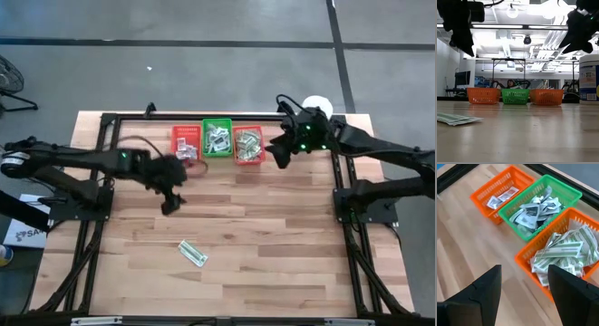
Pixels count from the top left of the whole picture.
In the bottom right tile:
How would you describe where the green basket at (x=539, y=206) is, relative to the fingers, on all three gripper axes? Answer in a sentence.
In gripper coordinates, the offset from the fingertips to the green basket at (x=539, y=206) is 4.3 cm to the right, 2.4 cm up and 21.0 cm forward.

